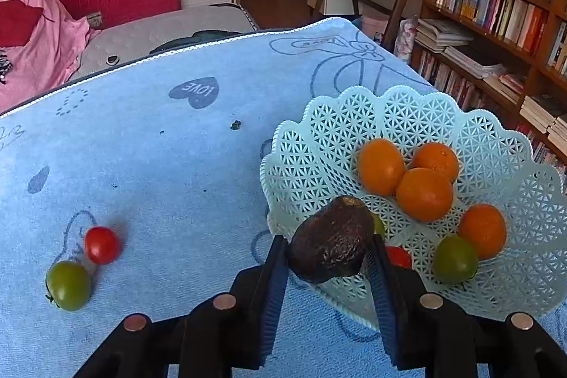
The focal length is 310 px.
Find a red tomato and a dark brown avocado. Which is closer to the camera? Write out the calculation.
Red tomato: pixel (101, 244), depth ≈ 16.3 cm
Dark brown avocado: pixel (329, 244), depth ≈ 10.3 cm
Compare the depths: 10.3 < 16.3
Answer: dark brown avocado
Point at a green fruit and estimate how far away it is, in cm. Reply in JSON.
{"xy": [456, 255], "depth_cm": 16.7}
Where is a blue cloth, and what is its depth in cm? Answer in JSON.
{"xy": [137, 148], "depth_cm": 25.6}
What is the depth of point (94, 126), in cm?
27.7
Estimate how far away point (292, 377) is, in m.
0.140
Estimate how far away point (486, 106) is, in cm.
139.6
